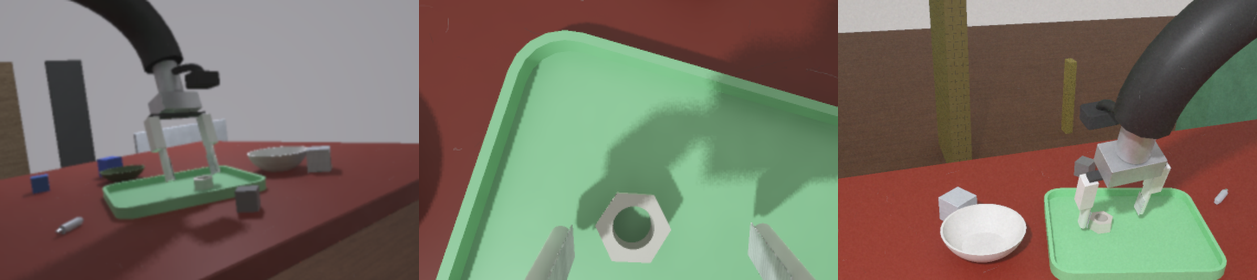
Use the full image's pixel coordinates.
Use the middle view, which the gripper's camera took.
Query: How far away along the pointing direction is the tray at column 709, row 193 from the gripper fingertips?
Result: 0.028 metres
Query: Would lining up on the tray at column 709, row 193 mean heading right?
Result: Yes
